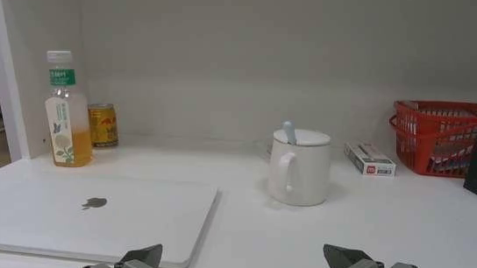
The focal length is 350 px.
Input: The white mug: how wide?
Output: 0.086 meters
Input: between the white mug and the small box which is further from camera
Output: The small box
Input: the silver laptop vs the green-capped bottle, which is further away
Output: The green-capped bottle
